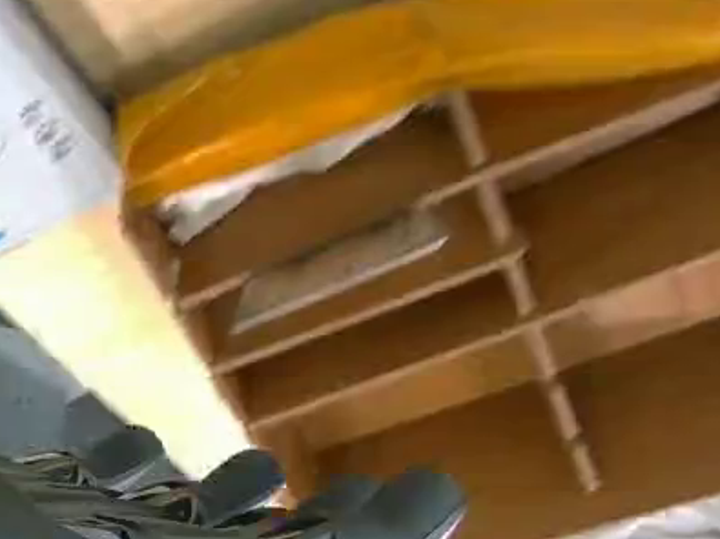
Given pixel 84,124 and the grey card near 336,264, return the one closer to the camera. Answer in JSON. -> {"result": "grey card near 336,264"}
